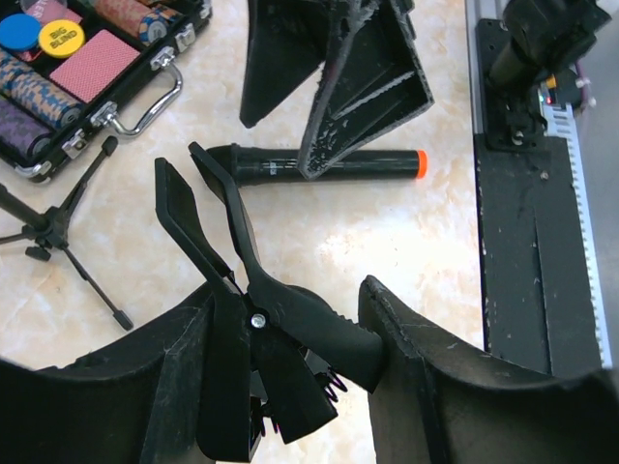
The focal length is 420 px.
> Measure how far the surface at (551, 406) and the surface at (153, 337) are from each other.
around 0.073 m
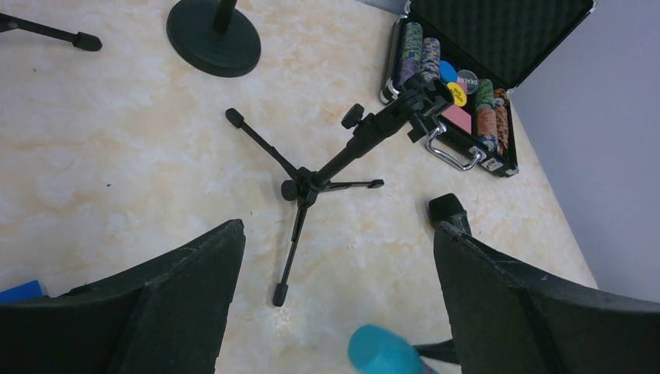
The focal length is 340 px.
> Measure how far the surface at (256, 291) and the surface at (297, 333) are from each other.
around 0.059 m
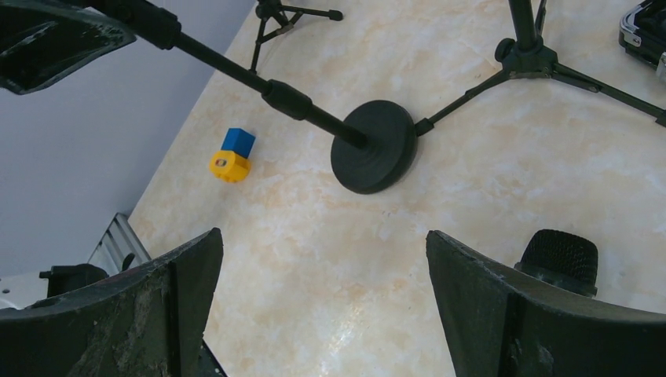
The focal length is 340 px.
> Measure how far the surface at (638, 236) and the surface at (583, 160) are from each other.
around 0.069 m
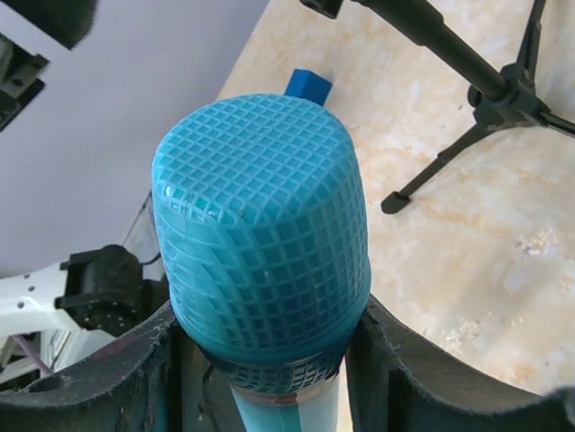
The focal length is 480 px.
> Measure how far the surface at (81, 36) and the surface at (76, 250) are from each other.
around 0.603 m
